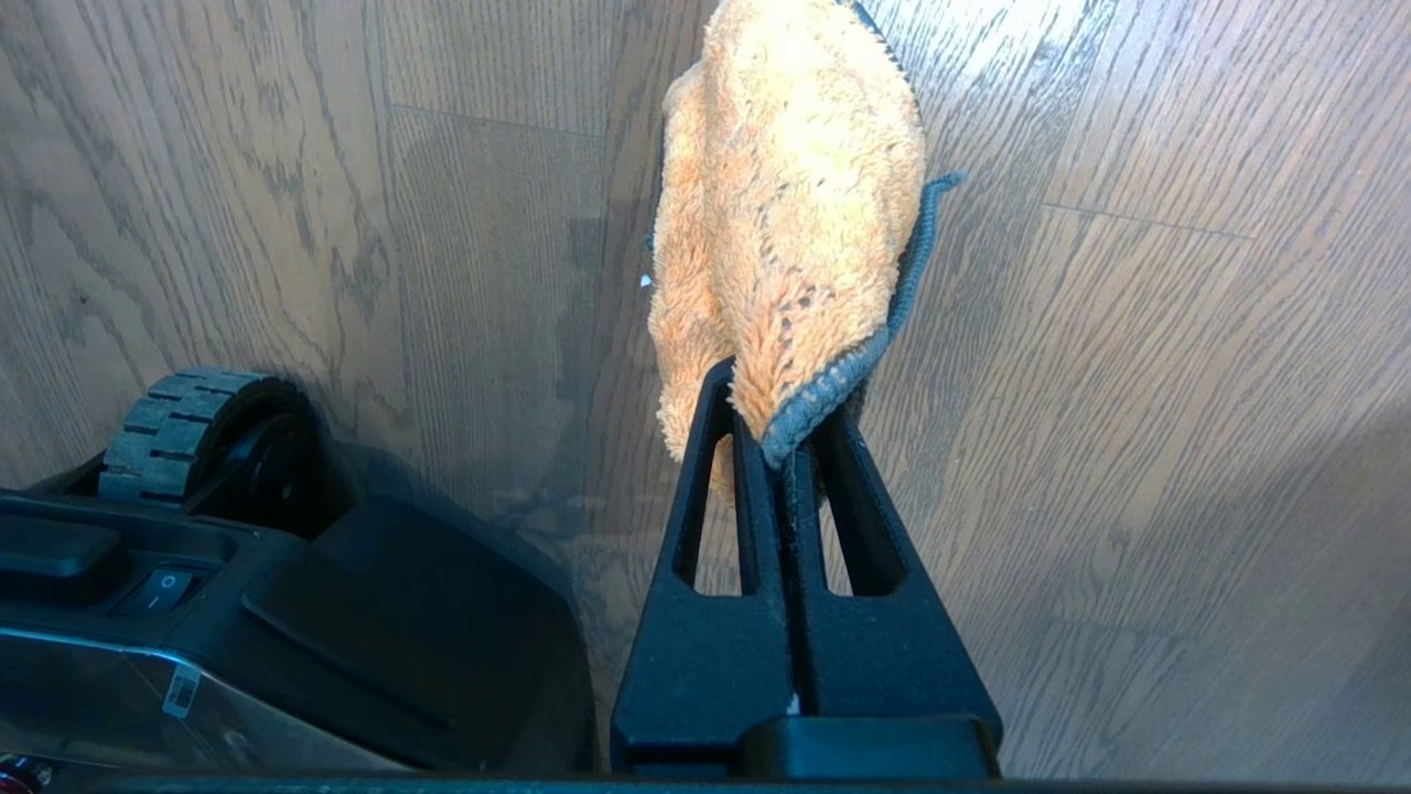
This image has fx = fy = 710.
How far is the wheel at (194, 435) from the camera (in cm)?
46.7
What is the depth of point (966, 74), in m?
0.408
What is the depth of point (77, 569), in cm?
33.6
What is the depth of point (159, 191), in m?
0.464
